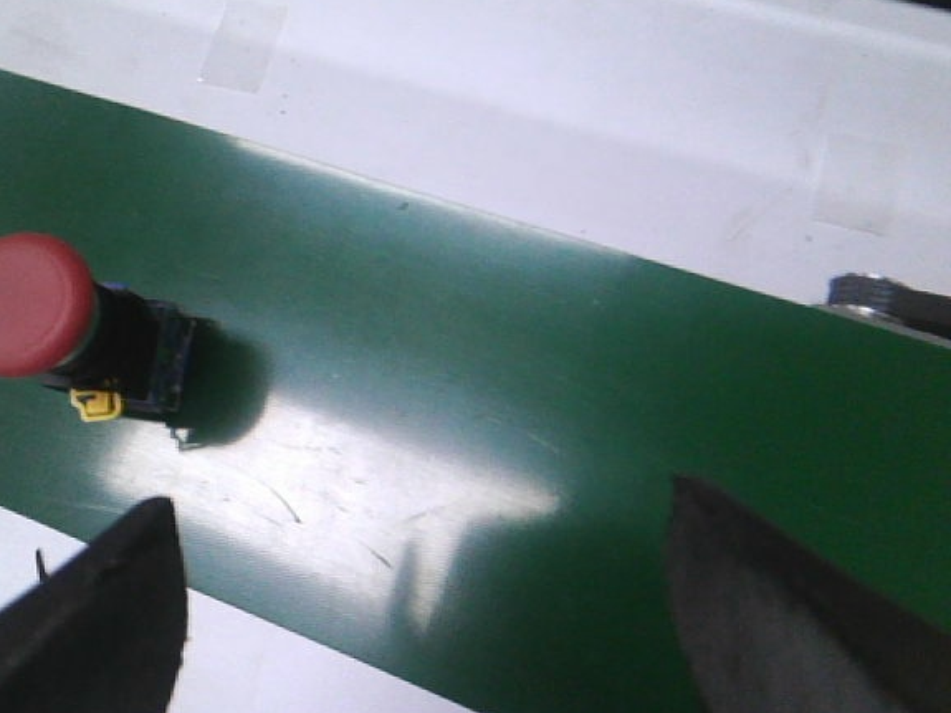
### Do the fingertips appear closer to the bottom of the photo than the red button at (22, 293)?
Yes.

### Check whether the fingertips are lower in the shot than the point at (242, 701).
No.

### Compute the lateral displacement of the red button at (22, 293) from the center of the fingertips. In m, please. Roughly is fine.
Probably 0.10 meters left.

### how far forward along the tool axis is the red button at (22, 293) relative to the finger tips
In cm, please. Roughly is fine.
About 9 centimeters.

